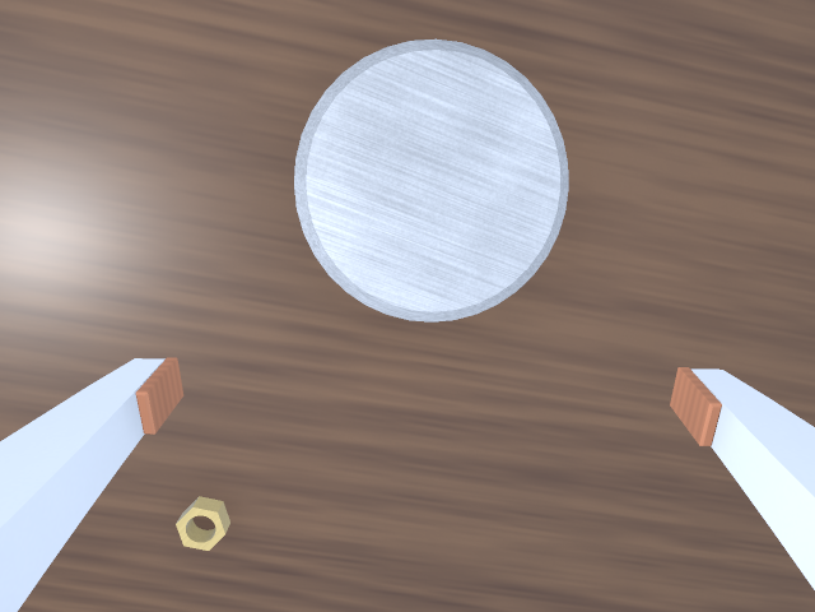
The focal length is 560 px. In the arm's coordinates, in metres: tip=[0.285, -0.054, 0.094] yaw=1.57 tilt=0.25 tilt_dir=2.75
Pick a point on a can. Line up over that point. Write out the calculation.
Can: pixel (431, 180)
Where the gripper would land: (401, 313)
Error right in the image ~ 0.007 m
Error up in the image ~ 0.046 m
Image right, in the arm's axes = (cos(yaw), sin(yaw)) = (cos(1.57), sin(1.57)) = (0.001, 1.000)
Image up, in the arm's axes = (-sin(yaw), cos(yaw)) = (-1.000, 0.001)
Move = error right * image right + error up * image up = 0.007 * (0.001, 1.000) + 0.046 * (-1.000, 0.001) = (-0.046, 0.007) m
Target = tip + move = (0.285, -0.054) + (-0.046, 0.007) = (0.239, -0.047) m
Length of the move = sqrt((-0.046)**2 + 0.007**2) = 0.047 m
Lined up before the move (within 0.02 m)? 0.047 >= 0.02, so no
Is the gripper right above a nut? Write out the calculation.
Nut: pixel (198, 534)
Where the gripper would land: (401, 313)
Error right in the image ~ -0.077 m
Error up in the image ~ -0.085 m
Image right, in the arm's axes = (cos(yaw), sin(yaw)) = (cos(1.57), sin(1.57)) = (0.001, 1.000)
Image up, in the arm's axes = (-sin(yaw), cos(yaw)) = (-1.000, 0.001)
Move = error right * image right + error up * image up = -0.077 * (0.001, 1.000) + (-0.085) * (-1.000, 0.001) = (0.085, -0.077) m
Target = tip + move = (0.285, -0.054) + (0.085, -0.077) = (0.370, -0.131) m
Length of the move = sqrt(0.085**2 + (-0.077)**2) = 0.115 m
Lined up (within 0.02 m)? 0.115 >= 0.02, so no
